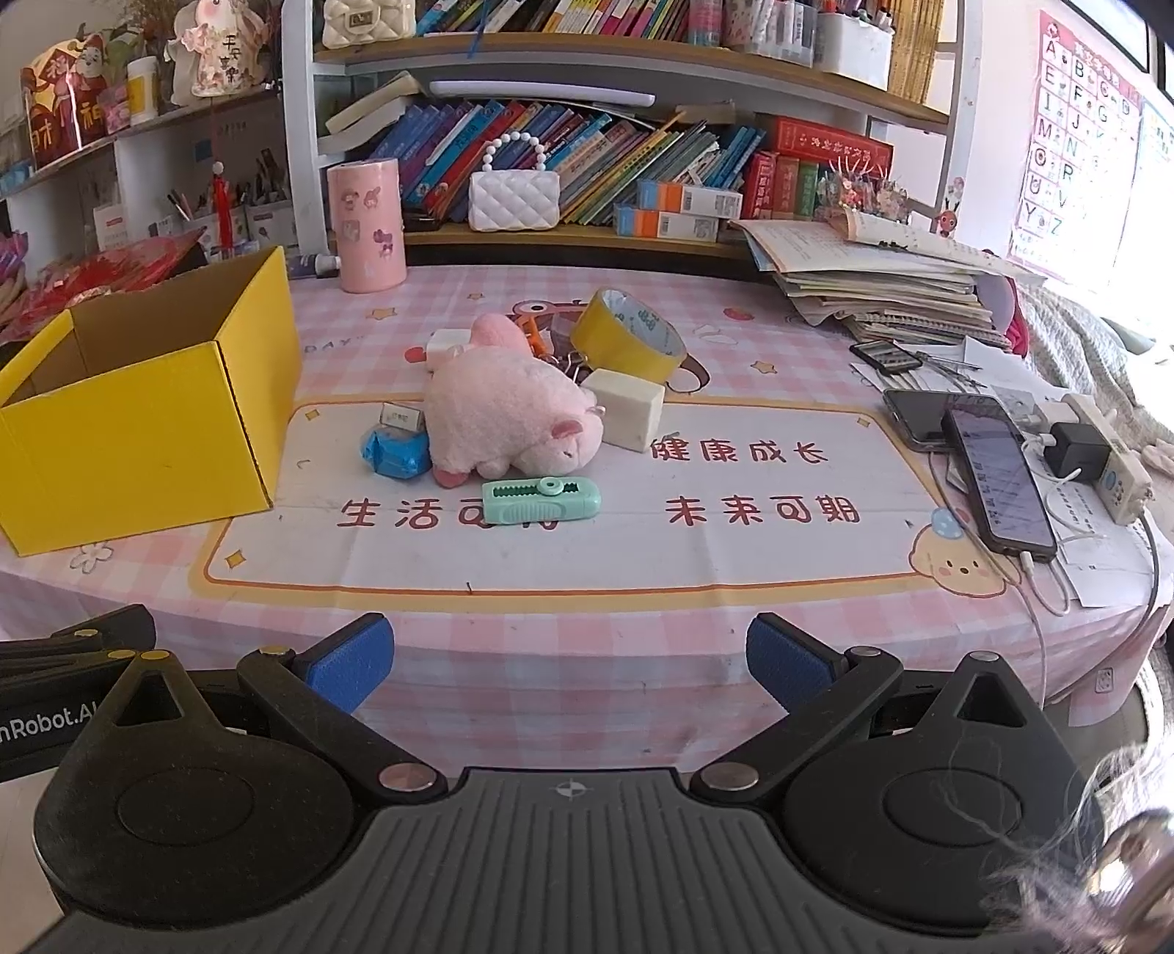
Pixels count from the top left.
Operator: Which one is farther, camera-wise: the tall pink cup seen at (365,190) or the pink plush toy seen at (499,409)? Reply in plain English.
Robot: Of the tall pink cup seen at (365,190) and the pink plush toy seen at (499,409), the more distant from the viewpoint is the tall pink cup.
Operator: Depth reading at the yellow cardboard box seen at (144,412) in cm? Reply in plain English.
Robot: From where the picture was taken, the yellow cardboard box seen at (144,412) is about 24 centimeters away.
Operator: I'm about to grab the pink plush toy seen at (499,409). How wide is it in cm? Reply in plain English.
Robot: For the pink plush toy seen at (499,409), the width is 9 centimeters.
